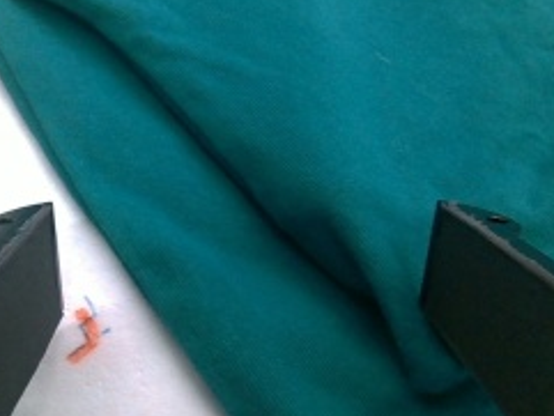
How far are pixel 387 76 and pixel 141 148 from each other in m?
0.066

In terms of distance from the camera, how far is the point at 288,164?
0.343 ft

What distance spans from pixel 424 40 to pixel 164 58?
0.073 meters

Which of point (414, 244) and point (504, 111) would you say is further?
point (504, 111)

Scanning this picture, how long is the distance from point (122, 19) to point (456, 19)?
0.308ft

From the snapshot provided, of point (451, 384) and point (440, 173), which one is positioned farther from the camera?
point (440, 173)

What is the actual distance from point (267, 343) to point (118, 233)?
38 mm

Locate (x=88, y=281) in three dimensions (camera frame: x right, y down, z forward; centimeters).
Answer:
(-4.1, 1.6, 10.4)

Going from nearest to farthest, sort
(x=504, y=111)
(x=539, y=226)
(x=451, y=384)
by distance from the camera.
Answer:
(x=451, y=384), (x=539, y=226), (x=504, y=111)

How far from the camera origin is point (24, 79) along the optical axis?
0.124m

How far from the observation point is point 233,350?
9.3cm

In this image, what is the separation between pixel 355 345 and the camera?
0.306 feet

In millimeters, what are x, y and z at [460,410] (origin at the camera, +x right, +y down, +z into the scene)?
(31, 35, 91)

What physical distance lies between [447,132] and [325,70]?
0.105 ft

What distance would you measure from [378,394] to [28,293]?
0.062m

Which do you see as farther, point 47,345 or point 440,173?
point 440,173

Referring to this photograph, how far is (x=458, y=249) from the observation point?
0.292 feet

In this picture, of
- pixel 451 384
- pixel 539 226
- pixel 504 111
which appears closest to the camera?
pixel 451 384

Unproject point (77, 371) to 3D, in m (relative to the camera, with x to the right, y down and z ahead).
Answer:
(-0.040, 0.033, 0.094)

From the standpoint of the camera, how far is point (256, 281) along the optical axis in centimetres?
9.6

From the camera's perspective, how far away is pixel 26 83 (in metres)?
0.123

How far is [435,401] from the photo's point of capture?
0.299ft

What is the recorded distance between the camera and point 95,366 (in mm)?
96
